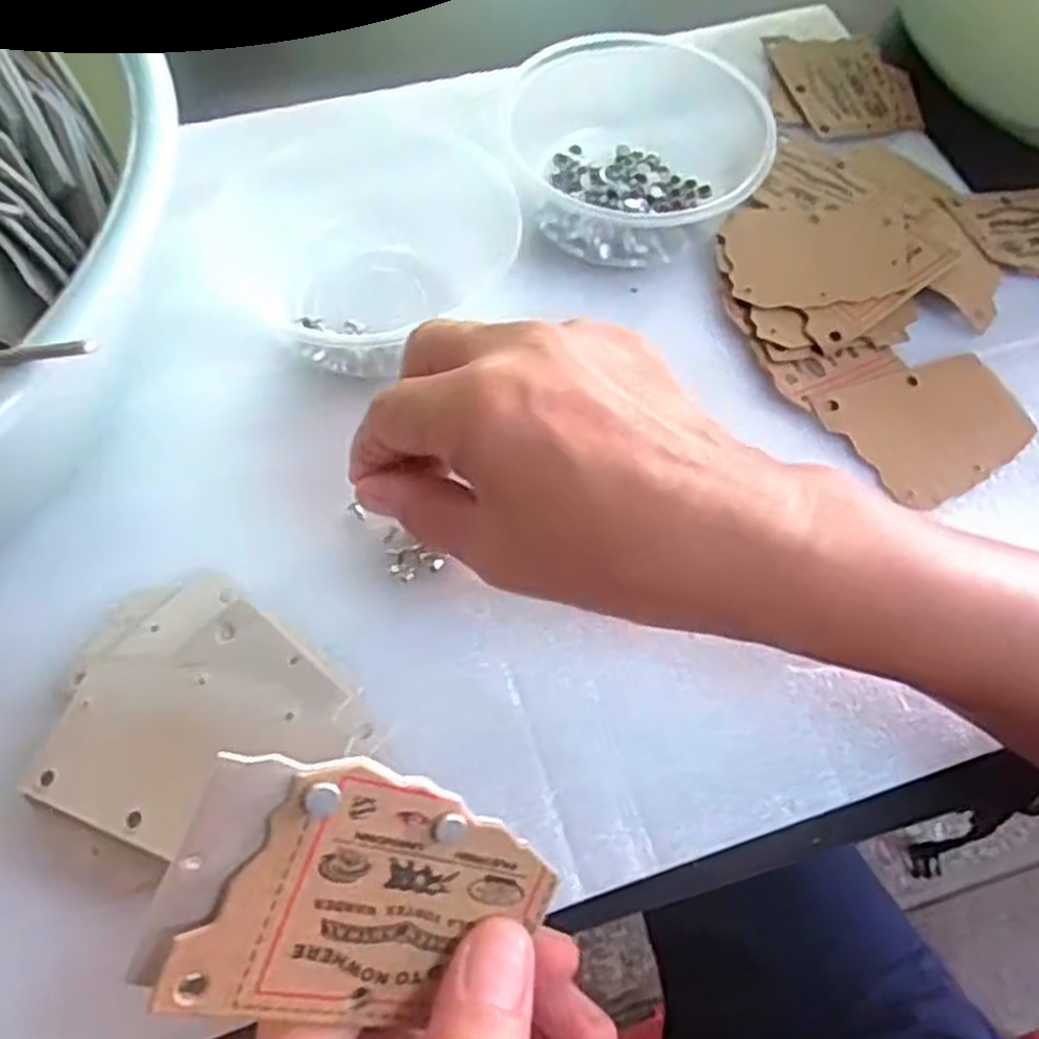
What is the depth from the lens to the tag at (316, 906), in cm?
17.8
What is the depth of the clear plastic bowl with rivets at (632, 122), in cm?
35.9
